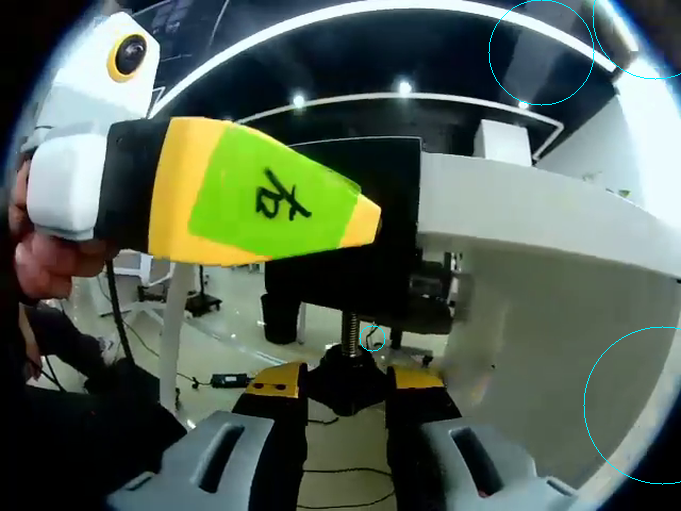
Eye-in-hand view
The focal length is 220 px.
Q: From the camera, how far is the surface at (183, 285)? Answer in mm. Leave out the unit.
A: 482
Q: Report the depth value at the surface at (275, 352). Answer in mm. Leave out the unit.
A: 1200
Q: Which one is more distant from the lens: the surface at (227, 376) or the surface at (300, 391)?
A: surface at (227, 376)
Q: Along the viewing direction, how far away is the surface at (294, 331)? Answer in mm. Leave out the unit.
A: 1402
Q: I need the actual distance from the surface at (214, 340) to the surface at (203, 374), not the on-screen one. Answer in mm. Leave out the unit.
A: 392
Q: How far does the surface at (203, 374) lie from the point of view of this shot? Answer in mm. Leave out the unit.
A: 818
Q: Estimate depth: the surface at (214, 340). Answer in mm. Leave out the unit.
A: 1177
